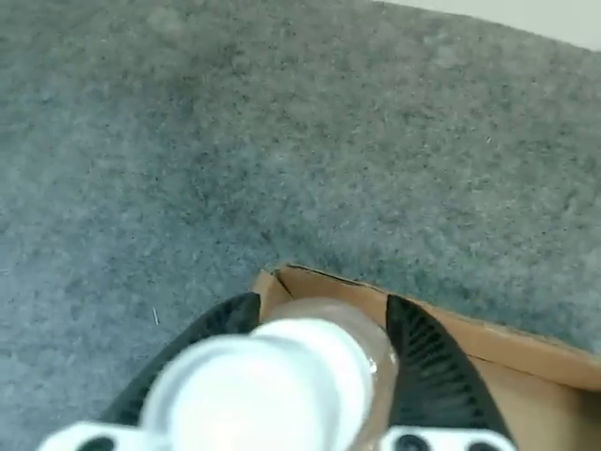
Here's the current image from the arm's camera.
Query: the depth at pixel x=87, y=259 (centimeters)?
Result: 20.0
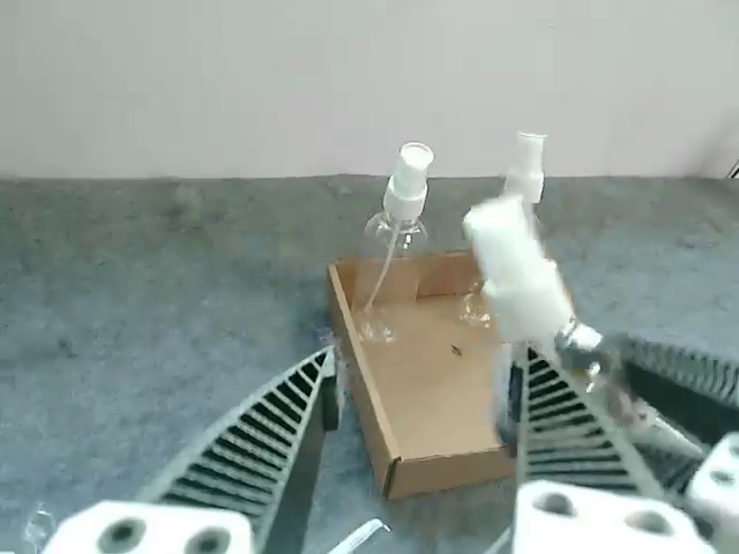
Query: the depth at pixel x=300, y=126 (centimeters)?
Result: 47.6
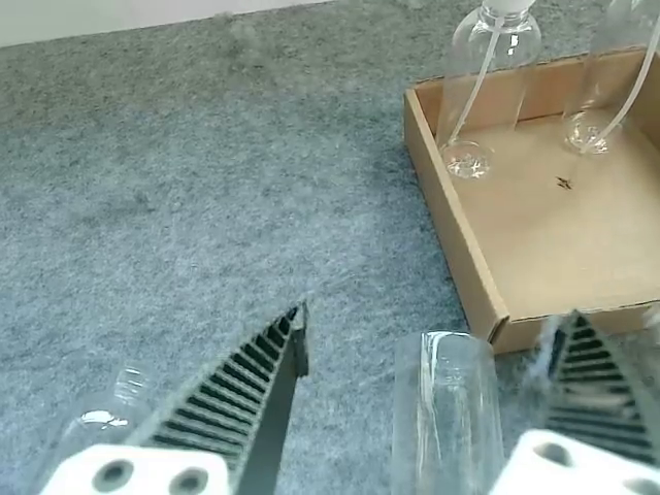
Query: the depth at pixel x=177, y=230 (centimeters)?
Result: 27.2
